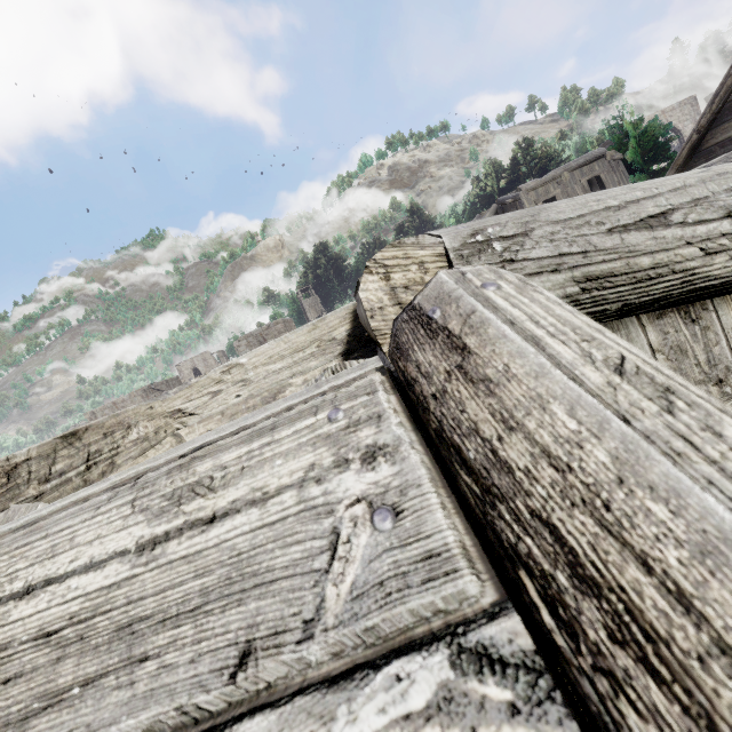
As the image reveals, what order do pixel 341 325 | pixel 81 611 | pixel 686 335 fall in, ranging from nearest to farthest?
pixel 81 611 < pixel 686 335 < pixel 341 325

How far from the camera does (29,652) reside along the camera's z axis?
2.26 feet

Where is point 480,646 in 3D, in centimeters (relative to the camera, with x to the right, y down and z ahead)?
(14, 35, 46)

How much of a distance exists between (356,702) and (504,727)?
0.18m

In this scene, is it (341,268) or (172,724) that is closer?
(172,724)

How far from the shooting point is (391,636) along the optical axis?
0.50m

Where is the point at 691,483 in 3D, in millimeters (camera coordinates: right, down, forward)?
(352, 127, 396)

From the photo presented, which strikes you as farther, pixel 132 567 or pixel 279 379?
pixel 279 379

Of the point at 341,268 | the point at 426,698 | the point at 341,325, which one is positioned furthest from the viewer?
the point at 341,268

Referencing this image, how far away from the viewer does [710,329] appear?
118 centimetres

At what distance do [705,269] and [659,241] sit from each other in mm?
176

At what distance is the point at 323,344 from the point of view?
341 centimetres

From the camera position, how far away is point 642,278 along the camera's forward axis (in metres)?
1.06

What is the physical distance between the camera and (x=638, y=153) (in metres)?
20.7

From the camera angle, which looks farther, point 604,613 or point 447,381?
point 447,381

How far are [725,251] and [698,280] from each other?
0.10 m

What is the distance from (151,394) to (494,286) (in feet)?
120

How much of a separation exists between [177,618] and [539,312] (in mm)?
841

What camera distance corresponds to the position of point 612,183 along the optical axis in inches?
701

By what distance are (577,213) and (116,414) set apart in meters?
3.25

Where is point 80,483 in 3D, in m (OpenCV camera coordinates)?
(-1.81, 0.74, 2.32)

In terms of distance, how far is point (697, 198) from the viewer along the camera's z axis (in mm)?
1069

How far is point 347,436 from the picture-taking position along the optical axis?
2.62 feet
